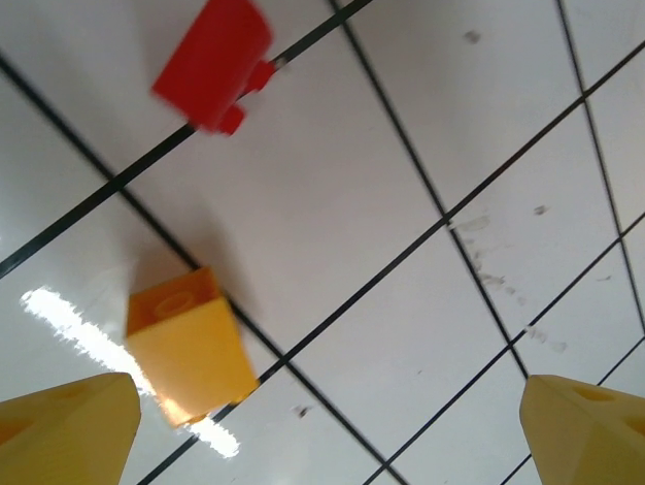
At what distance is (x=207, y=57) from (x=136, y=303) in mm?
88

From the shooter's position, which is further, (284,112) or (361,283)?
(361,283)

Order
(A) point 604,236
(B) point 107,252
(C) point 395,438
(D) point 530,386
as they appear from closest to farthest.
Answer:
1. (D) point 530,386
2. (B) point 107,252
3. (C) point 395,438
4. (A) point 604,236

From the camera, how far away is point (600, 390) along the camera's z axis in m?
0.080

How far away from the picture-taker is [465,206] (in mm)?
197

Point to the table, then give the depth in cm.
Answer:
(357,201), 17.4 cm

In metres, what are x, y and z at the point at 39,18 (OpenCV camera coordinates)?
(-0.082, -0.065, 0.118)

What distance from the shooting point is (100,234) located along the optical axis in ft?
0.457

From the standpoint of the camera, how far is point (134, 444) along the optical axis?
165 mm

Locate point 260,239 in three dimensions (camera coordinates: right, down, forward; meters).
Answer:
(-0.025, -0.001, 0.162)

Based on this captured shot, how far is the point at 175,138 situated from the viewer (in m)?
0.140

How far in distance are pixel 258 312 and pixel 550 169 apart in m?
0.167

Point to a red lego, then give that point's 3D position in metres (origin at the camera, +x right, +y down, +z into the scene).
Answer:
(214, 59), at (-0.026, -0.044, 0.097)

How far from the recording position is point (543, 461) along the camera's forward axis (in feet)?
0.280

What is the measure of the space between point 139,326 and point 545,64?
0.683ft

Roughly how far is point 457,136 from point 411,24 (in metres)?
0.052

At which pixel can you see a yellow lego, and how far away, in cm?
[193, 347], 13.0 cm

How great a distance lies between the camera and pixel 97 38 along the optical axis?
0.407 feet

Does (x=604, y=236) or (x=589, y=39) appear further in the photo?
(x=604, y=236)

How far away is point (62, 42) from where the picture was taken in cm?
12.1
